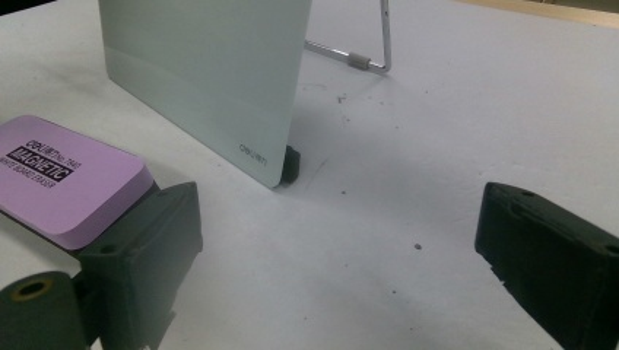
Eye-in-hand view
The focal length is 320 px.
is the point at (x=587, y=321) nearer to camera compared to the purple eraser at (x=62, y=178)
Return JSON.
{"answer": true}
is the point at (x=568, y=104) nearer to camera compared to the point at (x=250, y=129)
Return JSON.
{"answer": false}
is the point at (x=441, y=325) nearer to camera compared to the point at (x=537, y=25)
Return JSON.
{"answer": true}
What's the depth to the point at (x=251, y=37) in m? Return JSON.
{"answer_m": 0.15}
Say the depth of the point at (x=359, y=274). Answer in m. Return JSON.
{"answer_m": 0.14}
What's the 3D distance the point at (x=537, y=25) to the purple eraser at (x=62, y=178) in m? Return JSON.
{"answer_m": 0.39}
